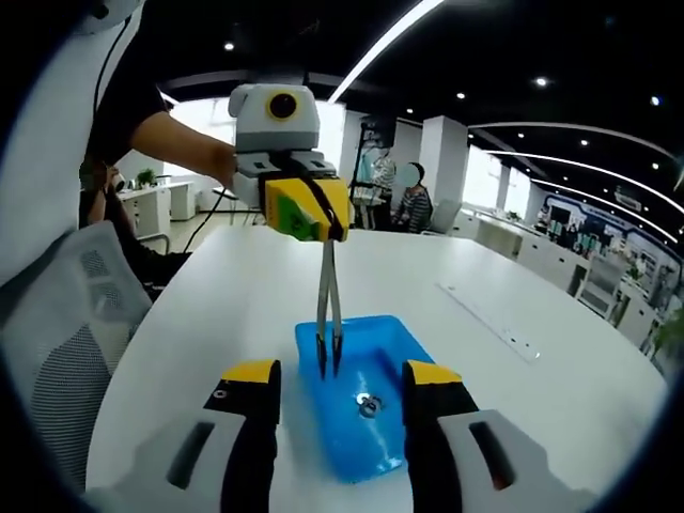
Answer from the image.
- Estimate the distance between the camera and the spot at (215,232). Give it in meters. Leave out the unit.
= 0.652
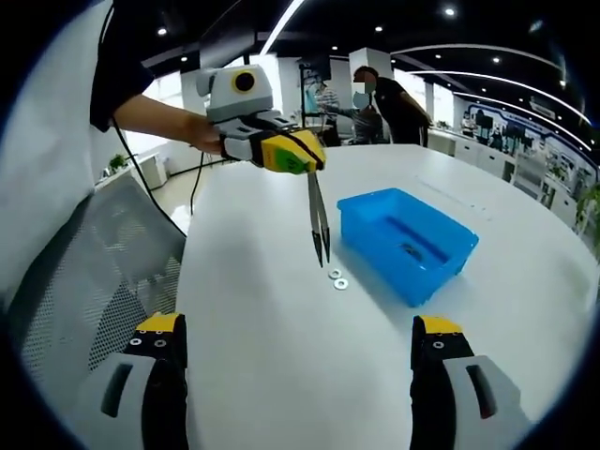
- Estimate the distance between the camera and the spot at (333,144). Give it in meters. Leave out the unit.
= 2.455
